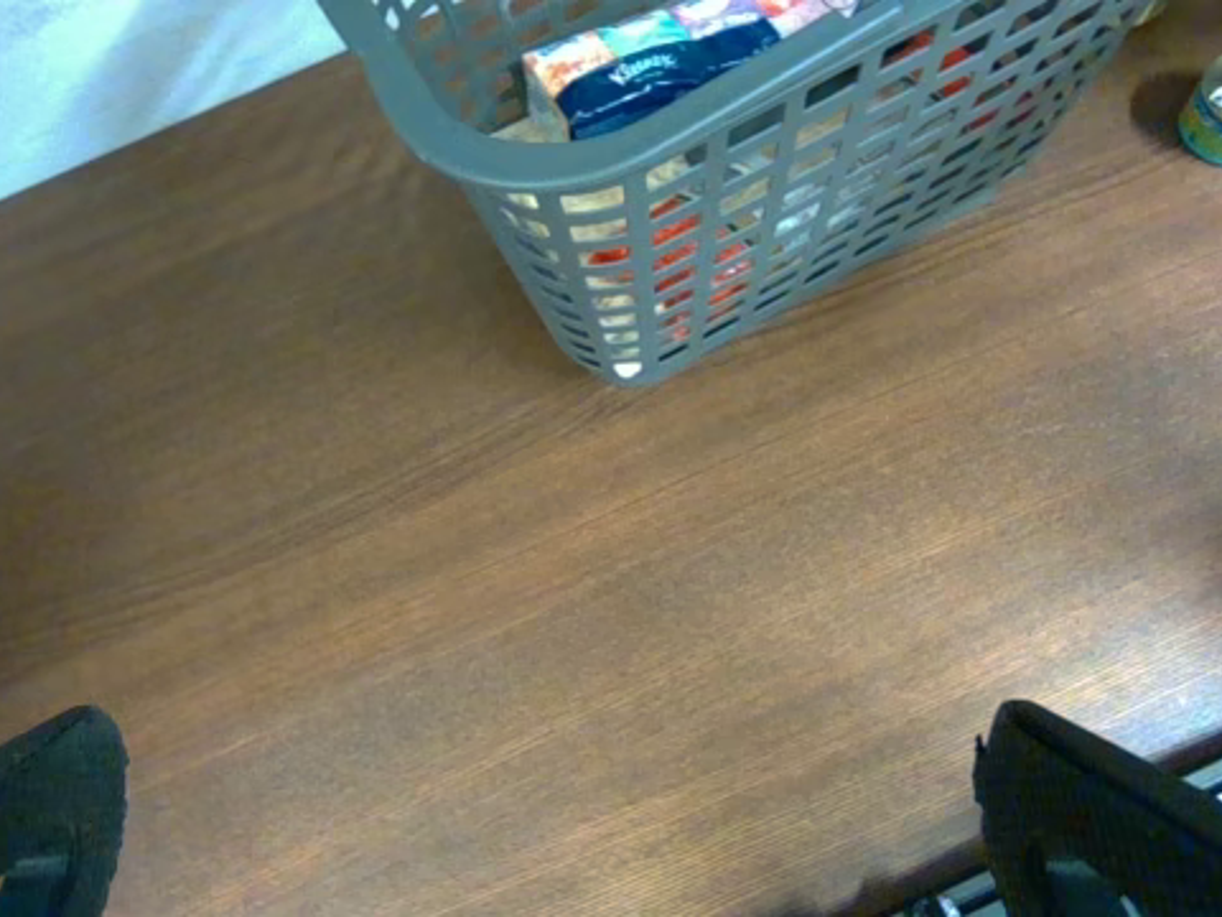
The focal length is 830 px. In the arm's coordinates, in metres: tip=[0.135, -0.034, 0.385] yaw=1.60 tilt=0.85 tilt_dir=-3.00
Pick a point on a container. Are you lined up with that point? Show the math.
Container: pixel (675, 225)
Where the gripper would land, going straight down: (670, 790)
Gap right in the picture ~ 0.016 m
Gap up in the picture ~ 0.234 m
Picture right, in the arm's axes = (cos(yaw), sin(yaw)) = (cos(1.60), sin(1.60)) = (-0.029, 1.000)
Picture up, in the arm's axes = (-sin(yaw), cos(yaw)) = (-1.000, -0.029)
Move = gap right * picture right + gap up * picture up = 0.016 * (-0.029, 1.000) + 0.234 * (-1.000, -0.029) = (-0.234, 0.009) m
Goal = tip + move = (0.135, -0.034) + (-0.234, 0.009) = (-0.099, -0.025) m
Length of the move = sqrt((-0.234)**2 + 0.009**2) = 0.234 m
Lined up (within 0.02 m)? 0.234 >= 0.02, so no
